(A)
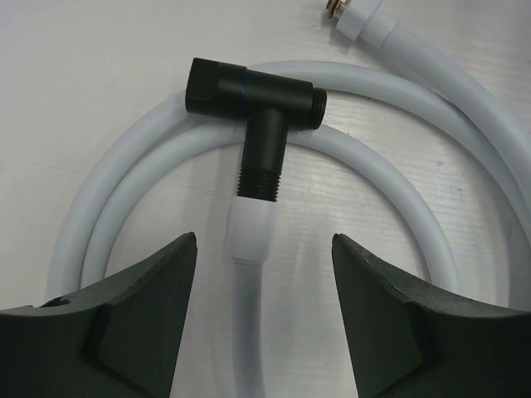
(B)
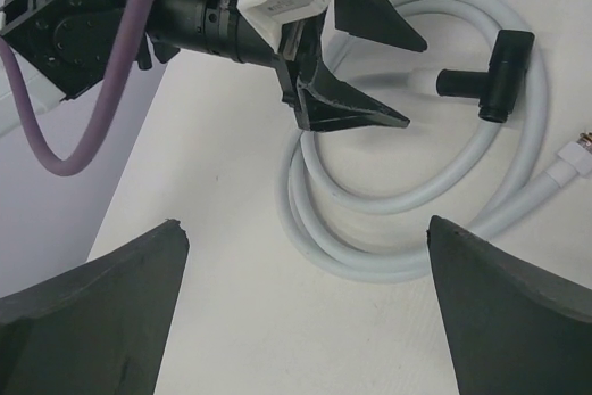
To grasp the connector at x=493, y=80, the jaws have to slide right.
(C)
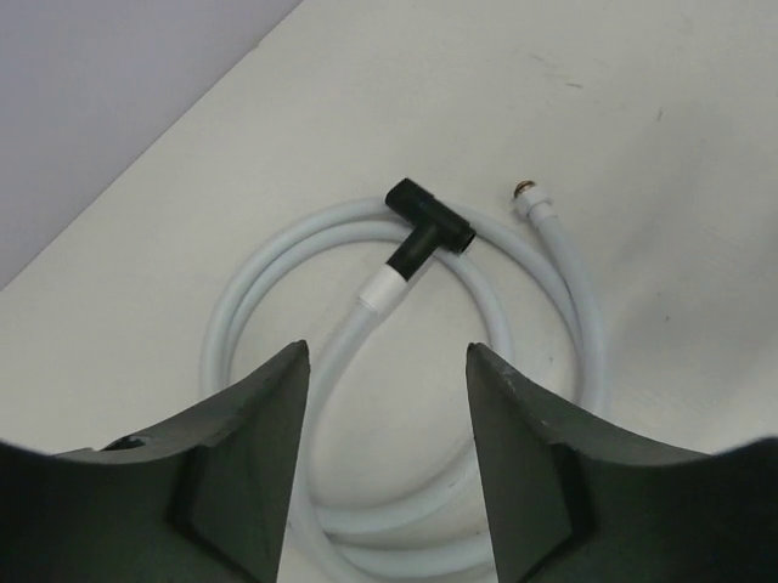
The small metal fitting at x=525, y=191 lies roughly 9.0 in from the fingertips.
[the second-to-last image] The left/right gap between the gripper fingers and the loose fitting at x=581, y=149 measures 6.9 in to the right.
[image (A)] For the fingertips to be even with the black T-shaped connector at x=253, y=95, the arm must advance 2.2 in.
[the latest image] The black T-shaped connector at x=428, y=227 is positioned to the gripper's right.
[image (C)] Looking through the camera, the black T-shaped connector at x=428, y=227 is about 12.7 in away.
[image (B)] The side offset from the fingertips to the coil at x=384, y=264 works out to 2.4 in to the right.
